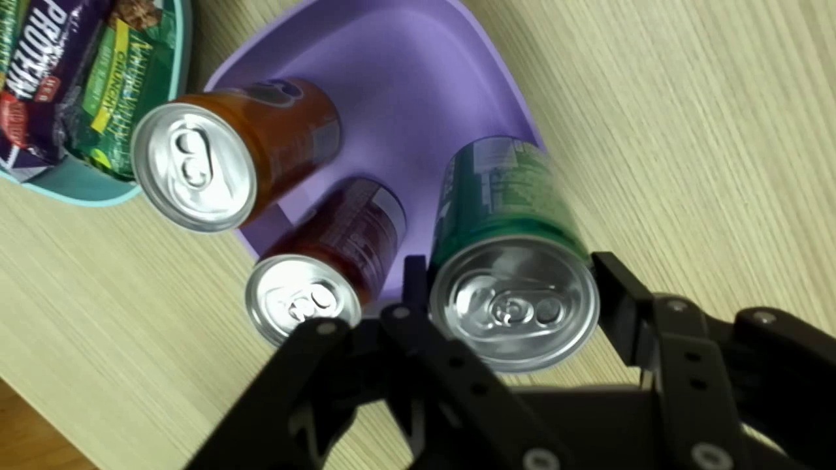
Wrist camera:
If I drag the green can seen at [514, 302] straight toward the orange can seen at [233, 142], which way does it move in the image, left or right? -> Left.
If the green can seen at [514, 302] should be pushed away from the orange can seen at [233, 142], do the fingers go on its right or left side in the camera image? -> Left.
